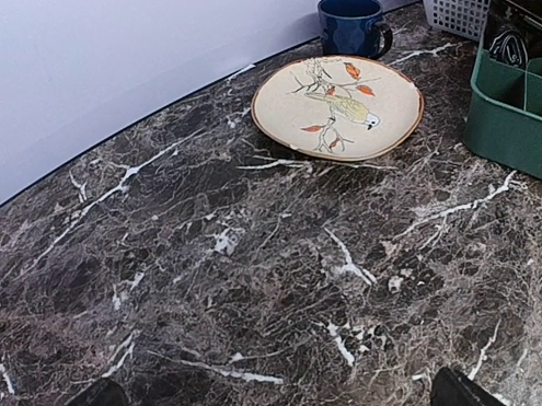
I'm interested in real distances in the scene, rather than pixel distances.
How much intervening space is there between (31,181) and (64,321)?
9.93 inches

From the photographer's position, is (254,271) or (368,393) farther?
(254,271)

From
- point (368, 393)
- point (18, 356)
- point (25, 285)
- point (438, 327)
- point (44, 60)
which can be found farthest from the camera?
point (44, 60)

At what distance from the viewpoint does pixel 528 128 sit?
30.0cm

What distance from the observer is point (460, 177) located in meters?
0.36

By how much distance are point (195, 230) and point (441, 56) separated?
17.49 inches

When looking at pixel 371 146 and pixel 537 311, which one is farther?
pixel 371 146

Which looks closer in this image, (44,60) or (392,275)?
(392,275)

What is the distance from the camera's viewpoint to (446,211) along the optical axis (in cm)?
33.7

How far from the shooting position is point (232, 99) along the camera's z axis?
0.49 metres

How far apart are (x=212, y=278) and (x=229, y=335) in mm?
57

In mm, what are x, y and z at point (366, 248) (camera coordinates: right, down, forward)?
(85, 41, 325)

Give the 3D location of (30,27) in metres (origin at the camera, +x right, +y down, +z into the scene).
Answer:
(-0.282, -0.205, 0.344)

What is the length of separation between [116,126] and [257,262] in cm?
31.1

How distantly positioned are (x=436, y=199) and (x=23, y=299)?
0.44 meters

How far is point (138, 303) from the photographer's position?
0.32 metres

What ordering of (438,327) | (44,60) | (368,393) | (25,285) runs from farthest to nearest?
(44,60)
(25,285)
(438,327)
(368,393)

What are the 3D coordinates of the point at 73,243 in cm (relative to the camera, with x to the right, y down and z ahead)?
(-21.6, 4.5, 37.2)

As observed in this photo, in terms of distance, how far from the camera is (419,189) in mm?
357

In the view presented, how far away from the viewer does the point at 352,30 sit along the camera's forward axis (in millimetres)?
446

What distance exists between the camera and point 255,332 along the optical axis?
0.958 ft

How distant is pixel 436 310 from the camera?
280 mm

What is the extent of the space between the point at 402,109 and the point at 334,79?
0.11 m
